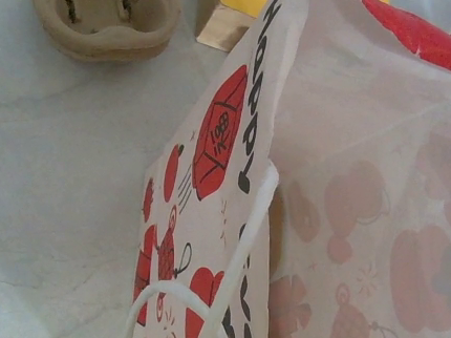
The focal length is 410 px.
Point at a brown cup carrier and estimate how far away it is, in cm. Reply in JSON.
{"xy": [104, 15], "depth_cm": 33.7}
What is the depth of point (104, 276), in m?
0.329
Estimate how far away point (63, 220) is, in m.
0.323
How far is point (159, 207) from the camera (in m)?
0.274
